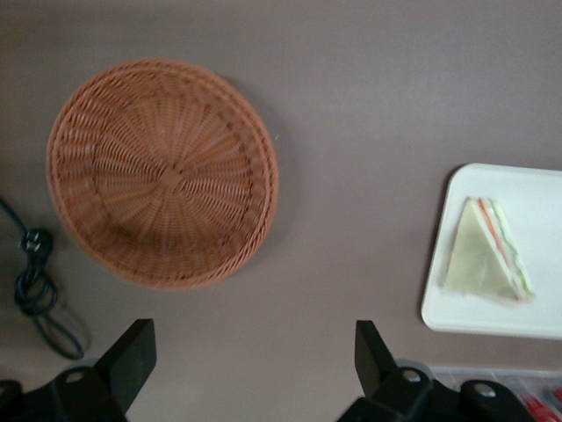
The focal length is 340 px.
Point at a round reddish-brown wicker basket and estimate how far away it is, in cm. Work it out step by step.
Pixel: (162, 178)
Opposite edges: (47, 173), (277, 173)
Span in pixels = 277 - 47 = 230 px
Real span: about 28.6 cm
Depth = focal length * real span / span in pixels = 340 * 28.6 / 230 = 42.3 cm
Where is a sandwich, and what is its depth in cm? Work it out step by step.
Pixel: (486, 267)
Opposite edges: (487, 297), (504, 214)
Span in pixels = sqrt((504 - 487)^2 + (297 - 214)^2) = 85 px
Real span: about 12.4 cm
Depth = focal length * real span / span in pixels = 340 * 12.4 / 85 = 49.6 cm
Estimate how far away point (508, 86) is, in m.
0.456
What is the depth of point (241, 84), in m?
0.451
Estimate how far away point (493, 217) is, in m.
0.496
